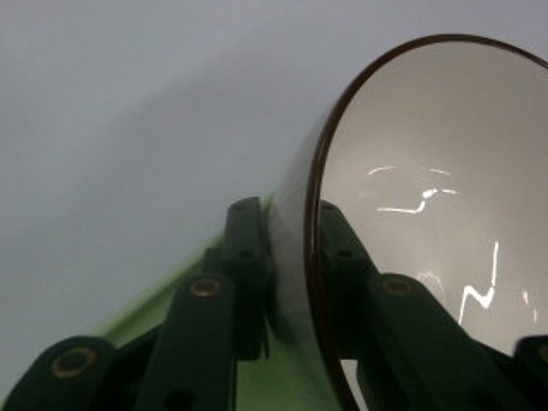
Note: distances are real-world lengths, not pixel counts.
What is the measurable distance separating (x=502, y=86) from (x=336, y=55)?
8.6 cm

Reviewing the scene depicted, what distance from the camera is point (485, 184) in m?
0.120

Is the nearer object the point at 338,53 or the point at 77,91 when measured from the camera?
the point at 77,91

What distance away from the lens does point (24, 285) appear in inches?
3.87

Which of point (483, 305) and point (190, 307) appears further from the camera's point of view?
point (483, 305)

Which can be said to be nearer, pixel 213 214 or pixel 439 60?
pixel 439 60

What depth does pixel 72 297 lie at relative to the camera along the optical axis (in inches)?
4.03

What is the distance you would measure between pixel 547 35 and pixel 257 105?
21.2 cm

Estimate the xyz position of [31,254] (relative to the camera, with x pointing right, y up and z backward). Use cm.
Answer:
(-6.9, -1.4, -10.1)

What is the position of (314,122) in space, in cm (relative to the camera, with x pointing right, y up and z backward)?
(1.6, 3.4, -15.4)

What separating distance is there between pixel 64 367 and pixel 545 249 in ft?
0.399

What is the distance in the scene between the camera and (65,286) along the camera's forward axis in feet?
0.336

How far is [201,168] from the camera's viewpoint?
0.422 feet

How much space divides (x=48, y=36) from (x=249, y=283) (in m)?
0.111

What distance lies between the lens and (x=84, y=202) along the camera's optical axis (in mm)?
110

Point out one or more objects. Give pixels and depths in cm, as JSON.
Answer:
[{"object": "bowl wall", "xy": [447, 189], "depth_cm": 13.0}]

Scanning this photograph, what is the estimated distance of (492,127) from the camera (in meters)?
0.107

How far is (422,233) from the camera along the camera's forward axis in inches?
5.35
